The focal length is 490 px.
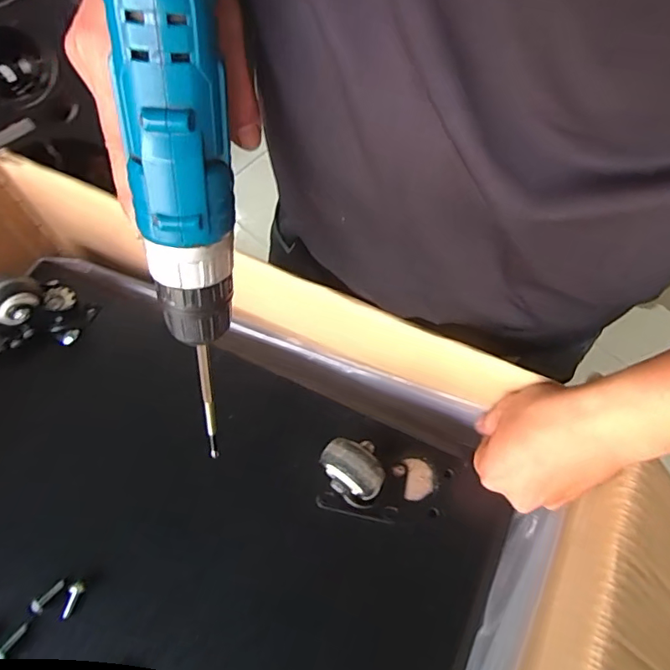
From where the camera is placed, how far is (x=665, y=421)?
0.286m

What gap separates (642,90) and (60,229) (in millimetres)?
557

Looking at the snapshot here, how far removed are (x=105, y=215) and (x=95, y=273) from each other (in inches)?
3.00

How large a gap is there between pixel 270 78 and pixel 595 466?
30.4cm

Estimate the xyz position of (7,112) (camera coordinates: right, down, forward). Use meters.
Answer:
(-0.723, -0.491, 1.094)

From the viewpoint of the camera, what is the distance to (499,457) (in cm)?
34.9

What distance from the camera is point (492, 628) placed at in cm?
38.0

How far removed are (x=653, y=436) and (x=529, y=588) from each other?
0.539ft

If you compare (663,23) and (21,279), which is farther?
(21,279)

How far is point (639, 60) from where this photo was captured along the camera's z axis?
0.518ft

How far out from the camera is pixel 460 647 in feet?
1.198

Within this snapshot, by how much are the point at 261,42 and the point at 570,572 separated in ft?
1.306

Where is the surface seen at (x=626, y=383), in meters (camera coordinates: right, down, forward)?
(0.175, 0.029, 0.298)

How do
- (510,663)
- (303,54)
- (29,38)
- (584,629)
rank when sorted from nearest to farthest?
(303,54) → (584,629) → (510,663) → (29,38)

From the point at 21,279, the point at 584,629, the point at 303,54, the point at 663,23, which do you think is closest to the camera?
the point at 663,23

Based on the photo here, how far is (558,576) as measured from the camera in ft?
1.210

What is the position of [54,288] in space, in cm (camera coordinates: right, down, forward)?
(-27.0, -4.5, 47.7)

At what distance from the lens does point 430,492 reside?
0.408 m

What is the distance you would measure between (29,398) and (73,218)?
0.200 m

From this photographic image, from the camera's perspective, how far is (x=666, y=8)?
14.0 centimetres

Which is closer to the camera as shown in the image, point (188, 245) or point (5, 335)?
point (188, 245)

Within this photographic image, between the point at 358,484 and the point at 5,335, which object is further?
the point at 5,335

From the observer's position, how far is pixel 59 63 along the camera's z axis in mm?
1066
